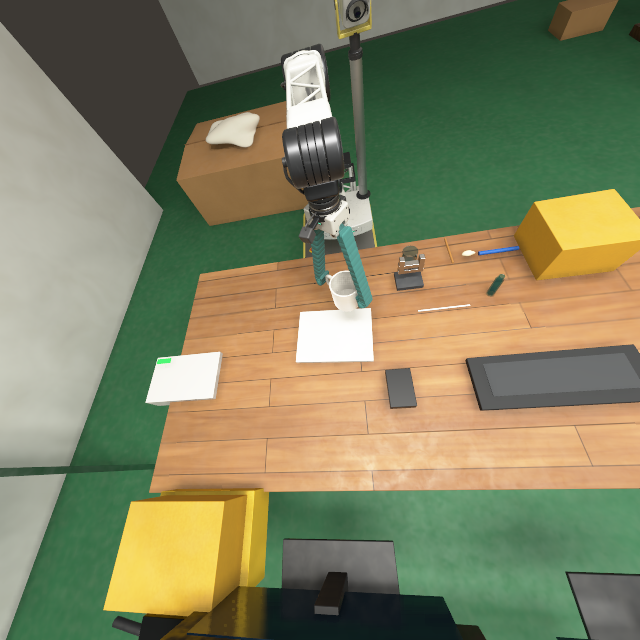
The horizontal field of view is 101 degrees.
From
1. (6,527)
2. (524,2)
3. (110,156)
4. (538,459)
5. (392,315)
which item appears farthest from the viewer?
(524,2)

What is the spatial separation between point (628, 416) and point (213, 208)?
287.5 cm

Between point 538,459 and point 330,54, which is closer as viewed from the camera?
point 538,459

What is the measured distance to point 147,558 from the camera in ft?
2.008

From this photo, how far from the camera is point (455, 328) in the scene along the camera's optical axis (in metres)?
0.923

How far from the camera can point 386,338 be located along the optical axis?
3.133 ft

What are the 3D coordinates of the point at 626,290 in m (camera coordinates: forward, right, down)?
(0.871, 1.011, -0.097)

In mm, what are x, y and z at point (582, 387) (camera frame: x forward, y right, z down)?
(748, 744, 191)

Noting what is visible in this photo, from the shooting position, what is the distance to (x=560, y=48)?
9.545 feet

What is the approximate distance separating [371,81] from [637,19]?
2857 mm

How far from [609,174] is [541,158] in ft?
1.558

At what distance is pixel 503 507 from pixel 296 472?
1137mm

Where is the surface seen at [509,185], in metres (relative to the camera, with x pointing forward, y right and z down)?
(2.162, 1.553, -1.102)

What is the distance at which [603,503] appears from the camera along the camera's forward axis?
3.953 feet

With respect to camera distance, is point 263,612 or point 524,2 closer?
point 263,612

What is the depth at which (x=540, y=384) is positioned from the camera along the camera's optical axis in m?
0.771

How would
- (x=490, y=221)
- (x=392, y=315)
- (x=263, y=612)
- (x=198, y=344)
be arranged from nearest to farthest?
(x=263, y=612) → (x=392, y=315) → (x=198, y=344) → (x=490, y=221)

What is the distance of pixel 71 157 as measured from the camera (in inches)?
79.84

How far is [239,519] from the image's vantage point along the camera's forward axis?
692 millimetres

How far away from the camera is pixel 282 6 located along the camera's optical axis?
12.119 feet

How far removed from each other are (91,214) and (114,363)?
1218mm

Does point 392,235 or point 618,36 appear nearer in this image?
point 392,235

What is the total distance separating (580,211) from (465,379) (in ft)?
2.175
